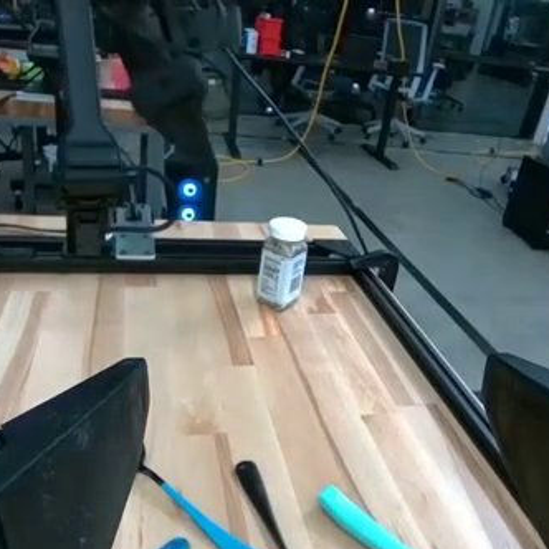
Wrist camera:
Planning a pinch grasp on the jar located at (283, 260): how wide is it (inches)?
2.2 inches
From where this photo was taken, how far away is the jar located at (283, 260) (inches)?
25.2 inches
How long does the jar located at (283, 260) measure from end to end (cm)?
11.0 centimetres
